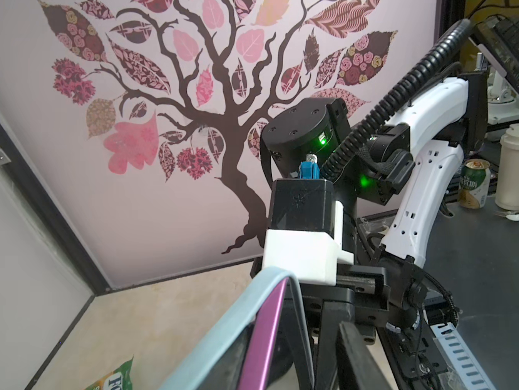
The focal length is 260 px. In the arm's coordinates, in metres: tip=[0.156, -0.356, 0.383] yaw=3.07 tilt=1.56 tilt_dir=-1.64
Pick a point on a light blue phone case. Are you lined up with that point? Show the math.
Light blue phone case: pixel (195, 357)
Spot straight below the gripper: (290, 342)
Gap right in the picture: about -0.022 m
Gap up in the picture: about -0.017 m
Picture right, in the arm's axes = (cos(yaw), sin(yaw)) = (cos(3.07), sin(3.07)) = (-0.997, 0.072)
Picture up, in the arm's axes = (-sin(yaw), cos(yaw)) = (-0.072, -0.997)
Move = gap right * picture right + gap up * picture up = -0.022 * (-0.997, 0.072) + (-0.017) * (-0.072, -0.997) = (0.023, 0.015) m
Target = tip + move = (0.156, -0.356) + (0.023, 0.015) = (0.179, -0.341) m
Distance to move = sqrt(0.023^2 + 0.015^2) = 0.027 m
Lined up (within 0.02 m)? 0.027 >= 0.02, so no
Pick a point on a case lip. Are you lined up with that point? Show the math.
Case lip: pixel (298, 312)
Spot straight below the gripper: (290, 342)
Gap right in the picture: about 0.003 m
Gap up in the picture: about 0.015 m
Picture right, in the arm's axes = (cos(yaw), sin(yaw)) = (cos(3.07), sin(3.07)) = (-0.997, 0.072)
Picture up, in the arm's axes = (-sin(yaw), cos(yaw)) = (-0.072, -0.997)
Move = gap right * picture right + gap up * picture up = 0.003 * (-0.997, 0.072) + 0.015 * (-0.072, -0.997) = (-0.004, -0.015) m
Target = tip + move = (0.156, -0.356) + (-0.004, -0.015) = (0.152, -0.371) m
Distance to move = sqrt((-0.004)^2 + (-0.015)^2) = 0.016 m
Lined up (within 0.02 m)? 0.016 < 0.02, so yes
